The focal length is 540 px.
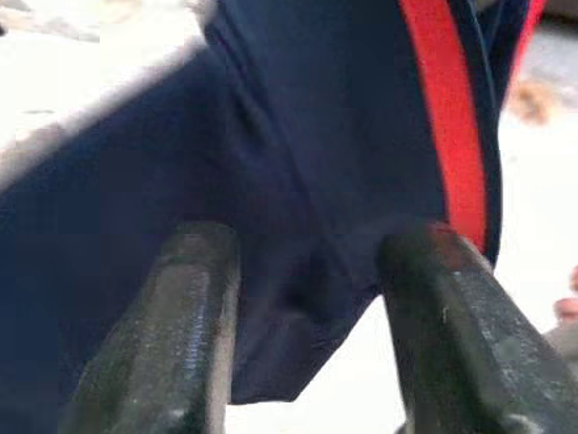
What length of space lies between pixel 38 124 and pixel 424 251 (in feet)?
3.587

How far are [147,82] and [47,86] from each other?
3.516ft

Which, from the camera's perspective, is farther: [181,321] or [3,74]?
[3,74]

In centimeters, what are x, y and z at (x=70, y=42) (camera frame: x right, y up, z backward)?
(-49.1, 39.0, -116.2)

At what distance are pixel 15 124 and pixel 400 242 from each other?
1103 millimetres

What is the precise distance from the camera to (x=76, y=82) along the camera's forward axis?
109.6 centimetres

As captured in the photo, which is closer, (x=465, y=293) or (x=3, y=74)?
(x=465, y=293)

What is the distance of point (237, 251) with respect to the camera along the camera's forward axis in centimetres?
9.0

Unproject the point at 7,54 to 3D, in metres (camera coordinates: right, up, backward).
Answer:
(-0.615, 0.354, -1.126)

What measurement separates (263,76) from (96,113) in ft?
0.161

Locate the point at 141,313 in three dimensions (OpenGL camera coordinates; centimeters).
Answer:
(-1.9, -1.2, -6.6)

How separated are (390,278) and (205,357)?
0.041 meters

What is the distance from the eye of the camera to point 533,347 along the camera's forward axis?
6.1 cm

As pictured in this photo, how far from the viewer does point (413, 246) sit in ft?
0.277

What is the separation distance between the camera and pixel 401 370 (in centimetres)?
8.5

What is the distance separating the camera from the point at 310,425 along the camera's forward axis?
2.521 ft

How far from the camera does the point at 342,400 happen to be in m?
0.792

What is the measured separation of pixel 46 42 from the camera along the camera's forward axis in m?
1.156

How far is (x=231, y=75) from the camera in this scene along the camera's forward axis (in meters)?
0.139

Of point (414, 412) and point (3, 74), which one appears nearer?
point (414, 412)
